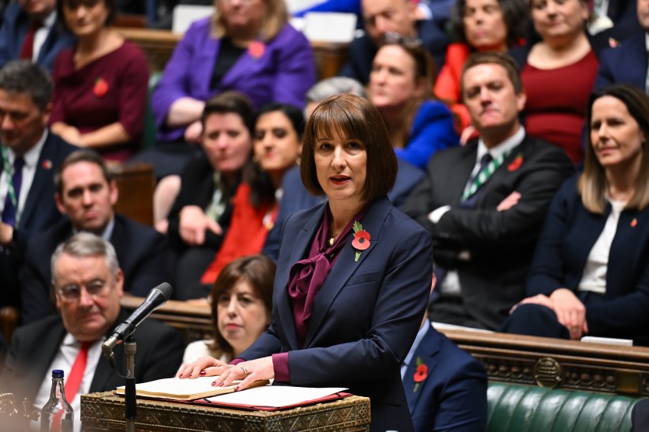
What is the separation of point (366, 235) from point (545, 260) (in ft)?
11.9

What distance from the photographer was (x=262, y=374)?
464cm

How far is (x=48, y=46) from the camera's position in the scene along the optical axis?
1249 cm

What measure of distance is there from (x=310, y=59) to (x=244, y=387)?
7122mm

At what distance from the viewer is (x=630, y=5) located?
10.7m

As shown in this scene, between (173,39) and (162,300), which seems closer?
(162,300)

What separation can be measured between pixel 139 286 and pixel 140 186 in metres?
1.65

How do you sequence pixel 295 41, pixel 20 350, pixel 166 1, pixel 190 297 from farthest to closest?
pixel 166 1 > pixel 295 41 > pixel 190 297 > pixel 20 350

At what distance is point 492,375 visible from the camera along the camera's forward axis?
24.7 feet

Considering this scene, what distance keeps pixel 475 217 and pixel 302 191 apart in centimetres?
96

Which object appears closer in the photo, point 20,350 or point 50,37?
point 20,350

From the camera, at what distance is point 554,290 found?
27.0 feet

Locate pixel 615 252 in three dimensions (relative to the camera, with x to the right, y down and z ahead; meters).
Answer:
(1.00, 0.13, 8.04)

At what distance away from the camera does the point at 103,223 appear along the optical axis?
31.4 feet

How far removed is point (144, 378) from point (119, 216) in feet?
7.27

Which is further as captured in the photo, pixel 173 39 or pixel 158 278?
pixel 173 39

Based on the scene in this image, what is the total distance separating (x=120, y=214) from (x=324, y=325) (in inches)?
209

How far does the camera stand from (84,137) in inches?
466

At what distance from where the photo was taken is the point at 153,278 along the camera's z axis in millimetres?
9454

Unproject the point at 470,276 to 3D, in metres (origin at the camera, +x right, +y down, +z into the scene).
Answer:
(0.54, 0.23, 8.71)

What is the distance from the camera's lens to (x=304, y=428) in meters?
4.36

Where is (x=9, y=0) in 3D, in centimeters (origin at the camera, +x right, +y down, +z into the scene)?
(-193, -133, 1436)

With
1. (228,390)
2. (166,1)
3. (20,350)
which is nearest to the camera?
(228,390)
